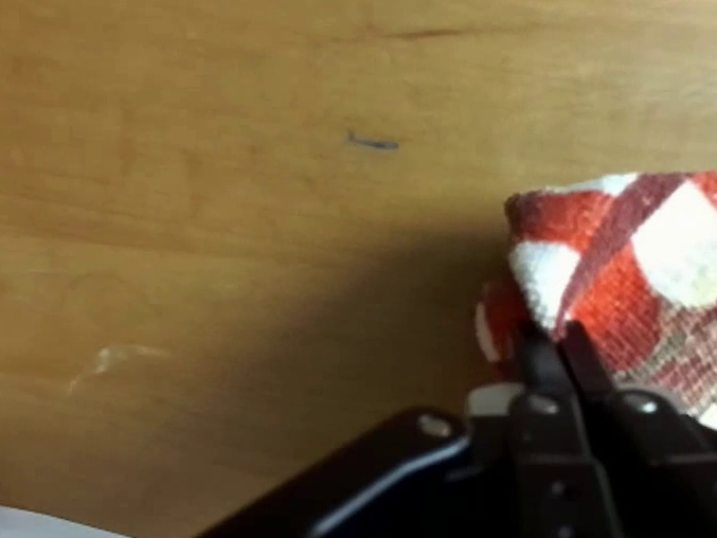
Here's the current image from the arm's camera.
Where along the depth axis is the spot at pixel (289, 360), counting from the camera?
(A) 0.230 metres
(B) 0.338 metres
A
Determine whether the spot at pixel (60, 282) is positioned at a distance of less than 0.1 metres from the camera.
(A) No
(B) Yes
A
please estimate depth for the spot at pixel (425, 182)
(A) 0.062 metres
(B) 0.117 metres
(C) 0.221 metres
C
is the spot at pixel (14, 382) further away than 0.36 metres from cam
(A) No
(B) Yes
A
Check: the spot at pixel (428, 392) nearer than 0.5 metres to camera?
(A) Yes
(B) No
A
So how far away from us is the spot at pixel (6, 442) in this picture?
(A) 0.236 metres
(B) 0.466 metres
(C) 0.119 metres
A
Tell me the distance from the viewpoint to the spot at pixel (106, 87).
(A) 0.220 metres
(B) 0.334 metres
A
